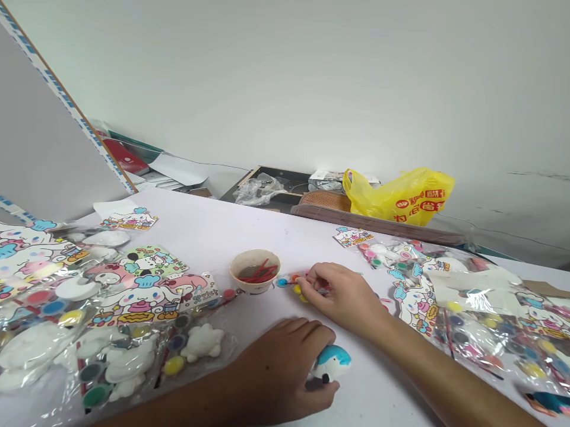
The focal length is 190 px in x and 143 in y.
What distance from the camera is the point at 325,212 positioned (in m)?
0.46

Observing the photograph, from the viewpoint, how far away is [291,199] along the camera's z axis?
72.1 cm

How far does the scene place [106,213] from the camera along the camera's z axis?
1.436 feet

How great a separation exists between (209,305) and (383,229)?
428 mm

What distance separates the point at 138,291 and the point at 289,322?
21.2 cm

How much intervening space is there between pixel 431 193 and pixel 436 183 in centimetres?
3.9

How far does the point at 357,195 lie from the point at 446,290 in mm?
382

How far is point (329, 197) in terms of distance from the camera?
705 mm

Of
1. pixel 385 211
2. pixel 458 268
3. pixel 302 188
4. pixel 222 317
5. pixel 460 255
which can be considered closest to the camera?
pixel 222 317

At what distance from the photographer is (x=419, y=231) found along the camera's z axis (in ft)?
1.49

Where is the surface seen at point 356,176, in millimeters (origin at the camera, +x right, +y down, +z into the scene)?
(236, -162, 610)

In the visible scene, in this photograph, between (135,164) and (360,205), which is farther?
(135,164)

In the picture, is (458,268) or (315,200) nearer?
(458,268)

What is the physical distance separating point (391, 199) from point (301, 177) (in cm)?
51.5

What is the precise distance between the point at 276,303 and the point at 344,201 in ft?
1.72

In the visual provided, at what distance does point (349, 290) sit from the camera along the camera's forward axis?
0.731 feet

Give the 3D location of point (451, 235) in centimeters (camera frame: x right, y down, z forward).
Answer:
(39.1, 6.7, 43.2)

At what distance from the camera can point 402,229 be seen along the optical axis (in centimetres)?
45.1

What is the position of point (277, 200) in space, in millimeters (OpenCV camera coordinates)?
(-27, -66, 723)

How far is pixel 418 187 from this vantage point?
54.7cm

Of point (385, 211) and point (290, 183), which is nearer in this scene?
point (385, 211)

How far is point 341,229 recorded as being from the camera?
482 mm

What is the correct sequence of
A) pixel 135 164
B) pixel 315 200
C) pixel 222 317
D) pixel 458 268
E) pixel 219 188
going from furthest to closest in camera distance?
pixel 219 188, pixel 135 164, pixel 315 200, pixel 458 268, pixel 222 317
